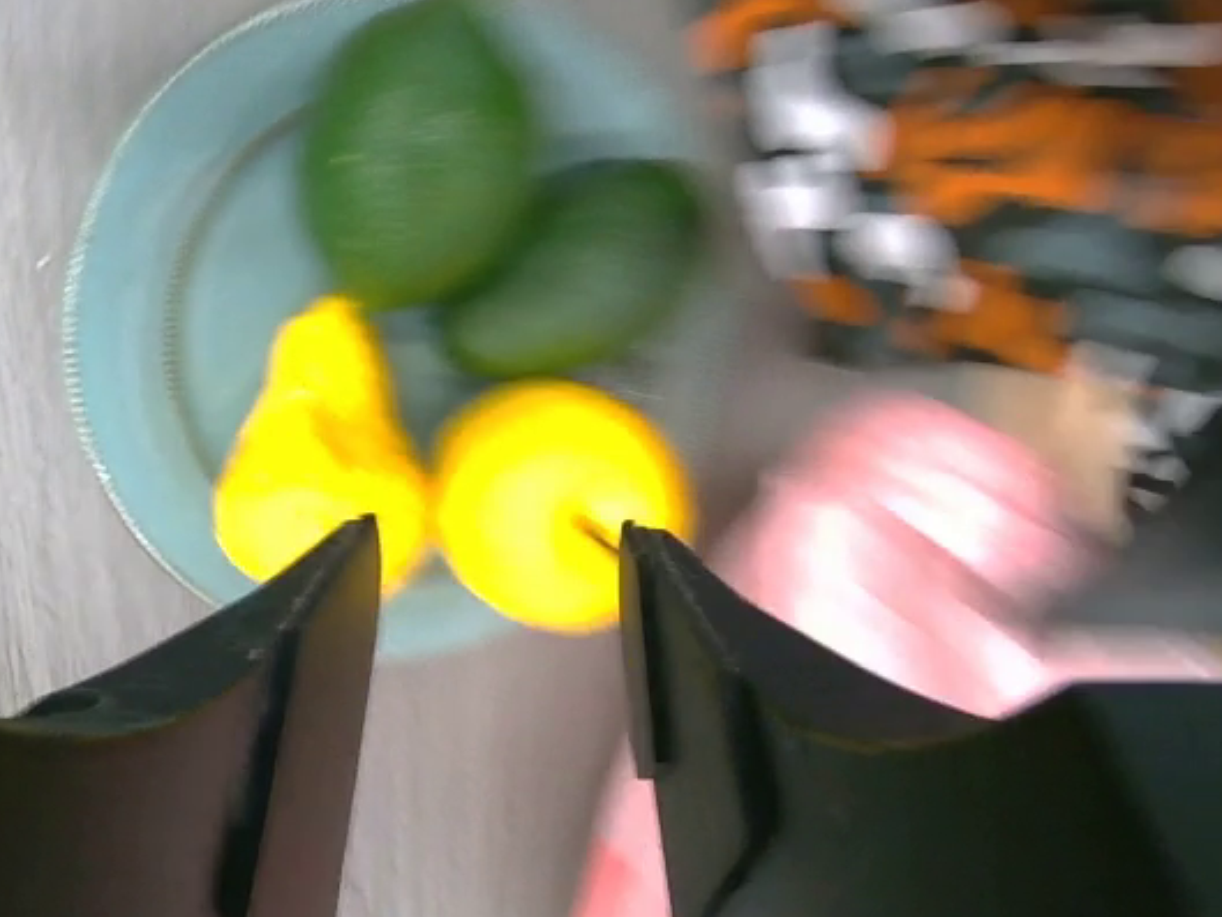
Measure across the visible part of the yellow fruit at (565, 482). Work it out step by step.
Actual size ≈ 7.6 cm
Edges: (471, 591), (630, 408)
Size in the image = √((630 - 471)² + (591 - 408)²) = 242 px
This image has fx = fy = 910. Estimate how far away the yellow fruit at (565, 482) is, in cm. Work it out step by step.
Depth = focal length · actual size / size in the image = 910 · 7.6 / 242 = 28.6 cm
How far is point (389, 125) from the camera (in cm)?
22.9
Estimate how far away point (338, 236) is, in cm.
24.2
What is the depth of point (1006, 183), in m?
0.36
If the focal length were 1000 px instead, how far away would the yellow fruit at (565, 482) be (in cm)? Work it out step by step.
Depth = focal length · actual size / size in the image = 1000 · 7.6 / 242 = 31.4 cm
